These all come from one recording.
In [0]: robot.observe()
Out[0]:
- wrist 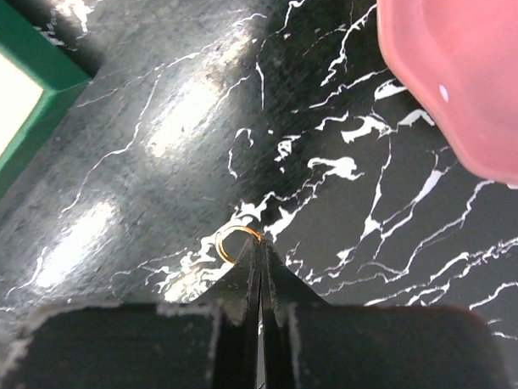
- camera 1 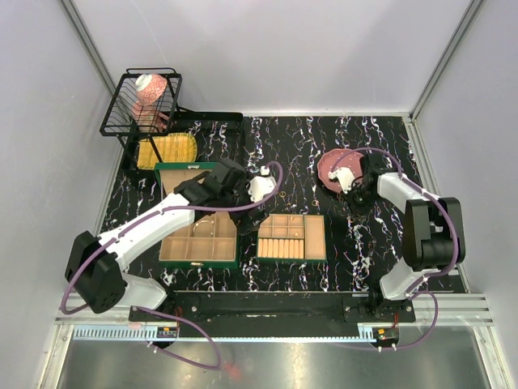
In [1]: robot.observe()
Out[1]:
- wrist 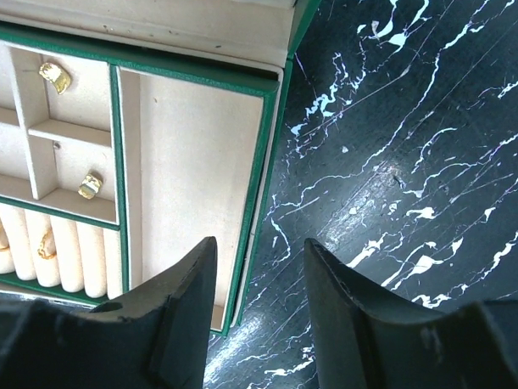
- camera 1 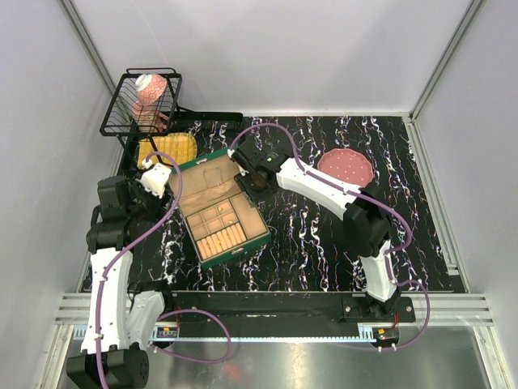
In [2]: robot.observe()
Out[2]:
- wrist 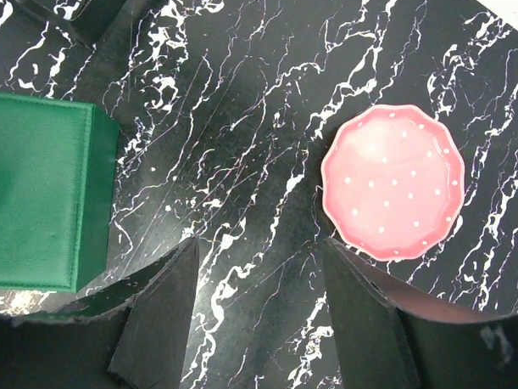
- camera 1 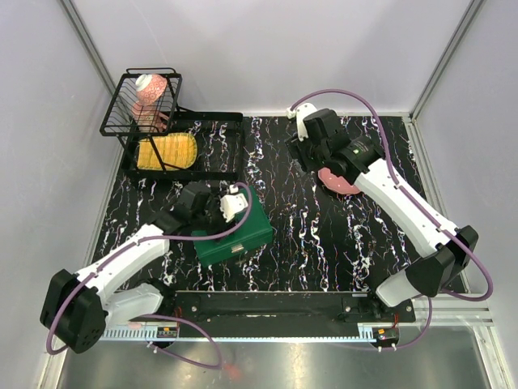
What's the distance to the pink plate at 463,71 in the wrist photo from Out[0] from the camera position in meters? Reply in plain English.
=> Relative to the camera, the pink plate at 463,71 in the wrist photo from Out[0] sits at a depth of 0.110 m.
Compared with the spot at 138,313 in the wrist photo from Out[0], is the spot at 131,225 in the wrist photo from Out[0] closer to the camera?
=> No.
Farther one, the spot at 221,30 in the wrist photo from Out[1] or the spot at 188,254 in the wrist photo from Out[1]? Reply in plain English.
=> Between the spot at 221,30 in the wrist photo from Out[1] and the spot at 188,254 in the wrist photo from Out[1], the more distant from the lens is the spot at 221,30 in the wrist photo from Out[1].
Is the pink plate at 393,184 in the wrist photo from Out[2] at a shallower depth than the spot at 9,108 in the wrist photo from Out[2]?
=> No.
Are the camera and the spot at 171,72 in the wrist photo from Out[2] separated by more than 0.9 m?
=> No.
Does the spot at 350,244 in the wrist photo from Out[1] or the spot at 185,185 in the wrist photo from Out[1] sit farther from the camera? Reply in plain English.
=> Given the spot at 350,244 in the wrist photo from Out[1] and the spot at 185,185 in the wrist photo from Out[1], the farther one from the lens is the spot at 350,244 in the wrist photo from Out[1].
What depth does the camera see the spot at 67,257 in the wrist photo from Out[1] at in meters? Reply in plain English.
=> The image puts the spot at 67,257 in the wrist photo from Out[1] at a depth of 0.202 m.
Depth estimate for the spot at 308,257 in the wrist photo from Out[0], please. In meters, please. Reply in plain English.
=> By my estimate, the spot at 308,257 in the wrist photo from Out[0] is 0.167 m from the camera.
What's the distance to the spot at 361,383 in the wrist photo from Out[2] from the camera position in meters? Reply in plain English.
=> The camera depth at the spot at 361,383 in the wrist photo from Out[2] is 0.092 m.
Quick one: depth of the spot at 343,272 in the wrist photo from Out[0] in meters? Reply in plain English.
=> The camera depth at the spot at 343,272 in the wrist photo from Out[0] is 0.171 m.
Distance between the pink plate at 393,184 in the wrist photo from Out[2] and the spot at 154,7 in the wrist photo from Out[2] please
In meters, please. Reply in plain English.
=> A straight line from the pink plate at 393,184 in the wrist photo from Out[2] to the spot at 154,7 in the wrist photo from Out[2] would be 0.362 m long.
